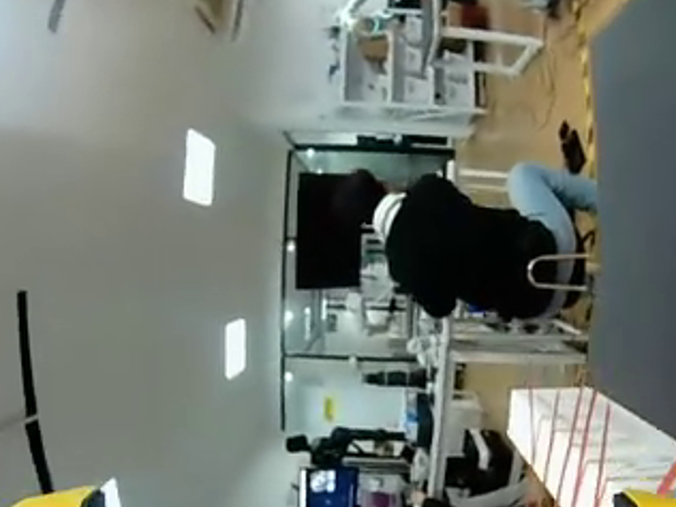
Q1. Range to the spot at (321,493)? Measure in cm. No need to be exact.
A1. 239 centimetres.

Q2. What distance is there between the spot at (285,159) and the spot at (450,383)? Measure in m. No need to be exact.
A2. 4.45 metres.

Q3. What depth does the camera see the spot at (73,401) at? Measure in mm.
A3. 2076 millimetres.

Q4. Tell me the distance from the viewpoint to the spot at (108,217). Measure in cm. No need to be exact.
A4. 247 centimetres.

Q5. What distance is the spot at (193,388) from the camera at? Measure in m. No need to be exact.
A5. 3.77 metres.

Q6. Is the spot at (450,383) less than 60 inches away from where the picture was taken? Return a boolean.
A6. False

